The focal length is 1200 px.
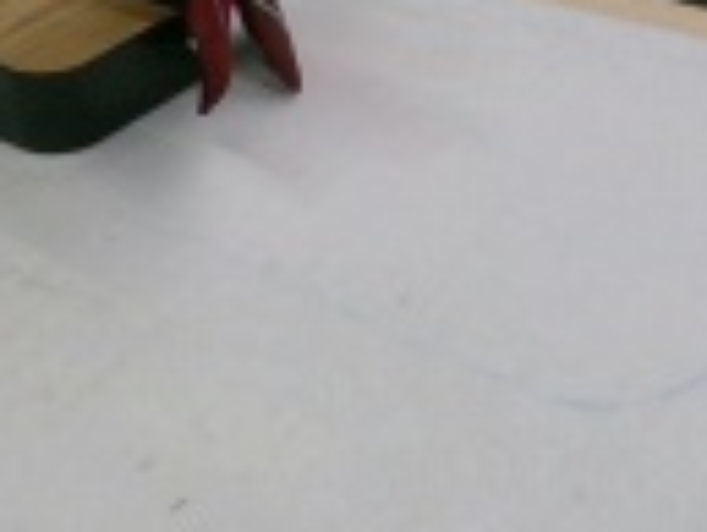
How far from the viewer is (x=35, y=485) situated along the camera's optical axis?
265 mm

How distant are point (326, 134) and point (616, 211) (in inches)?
3.80

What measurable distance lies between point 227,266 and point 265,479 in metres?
0.081

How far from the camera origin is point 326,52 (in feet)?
1.434

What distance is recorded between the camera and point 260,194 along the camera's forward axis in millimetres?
360

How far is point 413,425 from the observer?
0.921 feet

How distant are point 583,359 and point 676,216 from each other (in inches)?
2.81

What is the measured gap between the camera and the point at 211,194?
1.182ft

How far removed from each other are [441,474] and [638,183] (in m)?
0.136

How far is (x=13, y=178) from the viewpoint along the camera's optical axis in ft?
1.210

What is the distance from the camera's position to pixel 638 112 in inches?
15.71

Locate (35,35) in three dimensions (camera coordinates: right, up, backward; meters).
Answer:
(-0.119, 0.086, -0.431)

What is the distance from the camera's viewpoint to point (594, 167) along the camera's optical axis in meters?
0.372

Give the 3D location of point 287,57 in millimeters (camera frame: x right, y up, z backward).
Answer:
(-23, 73, -410)

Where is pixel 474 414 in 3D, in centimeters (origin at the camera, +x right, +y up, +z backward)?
(2.7, -3.4, -28.4)

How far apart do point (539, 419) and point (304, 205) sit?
4.24 inches

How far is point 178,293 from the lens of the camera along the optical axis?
1.055ft
